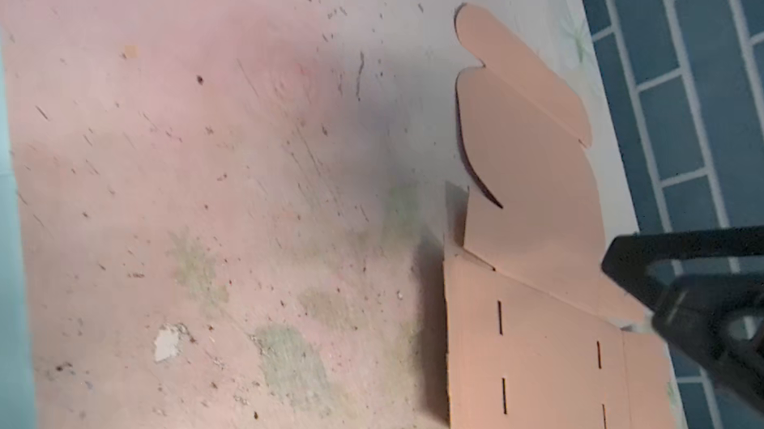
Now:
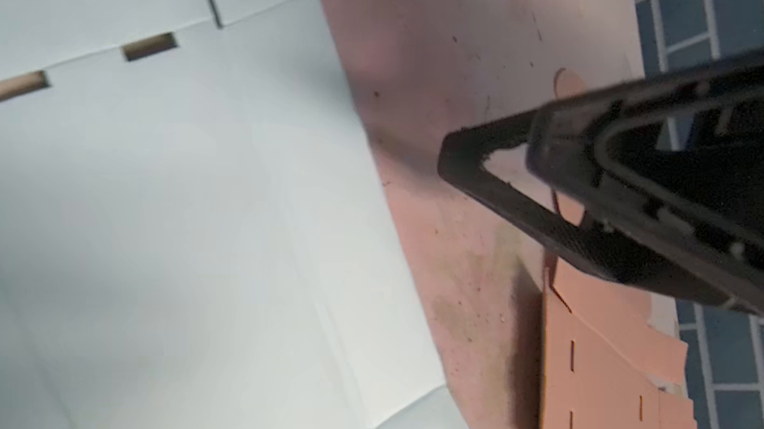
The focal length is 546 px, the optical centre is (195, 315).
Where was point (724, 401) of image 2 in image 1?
hidden
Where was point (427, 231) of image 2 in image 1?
[285, 218]
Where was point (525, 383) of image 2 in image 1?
[437, 360]
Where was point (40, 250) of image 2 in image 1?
out of view
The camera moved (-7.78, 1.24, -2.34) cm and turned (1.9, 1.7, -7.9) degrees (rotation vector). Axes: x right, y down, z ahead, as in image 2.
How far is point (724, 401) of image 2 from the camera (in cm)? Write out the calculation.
Match in image 1: hidden, so can't triangulate
Depth by eye ≈ 58.2 cm
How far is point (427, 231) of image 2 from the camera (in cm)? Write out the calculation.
Match in image 1: (285, 218)
Lens distortion: small
Corrected for the turn = (285, 218) rotated by (-1.9, -1.7, 7.9) degrees = (279, 249)
Parallax in x = 279 - 427 = -148 px
Pixels from centre = 279 - 195 = 84 px
Depth = (focal length × move right - pixels from centre × move ahead) / parallax = (546 × (-7.78) - 84 × (-2.34)) / (-148) = (-4247.88 - (-196.56)) / (-148) = -4051.32 / (-148) = 27.4 cm
